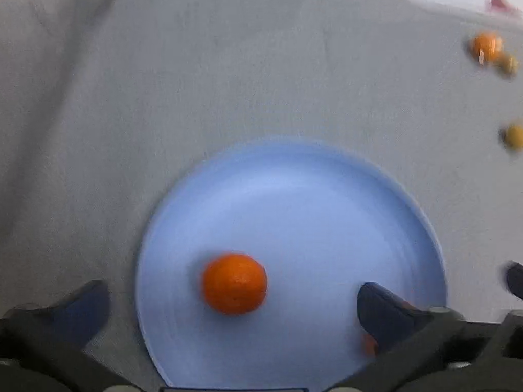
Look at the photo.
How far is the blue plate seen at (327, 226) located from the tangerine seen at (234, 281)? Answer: 83 millimetres
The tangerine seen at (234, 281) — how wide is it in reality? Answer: 38 millimetres
